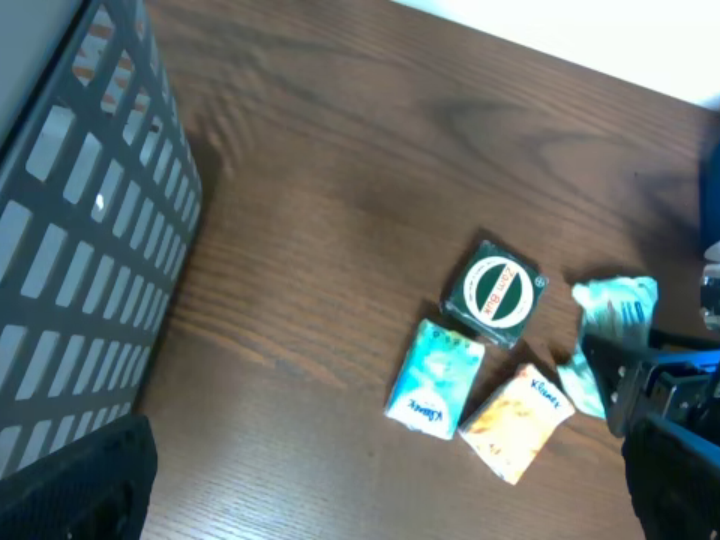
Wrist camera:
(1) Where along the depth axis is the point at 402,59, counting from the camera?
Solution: 44.5 cm
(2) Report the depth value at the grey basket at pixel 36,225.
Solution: 16.5 cm
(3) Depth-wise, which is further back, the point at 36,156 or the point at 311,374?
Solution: the point at 311,374
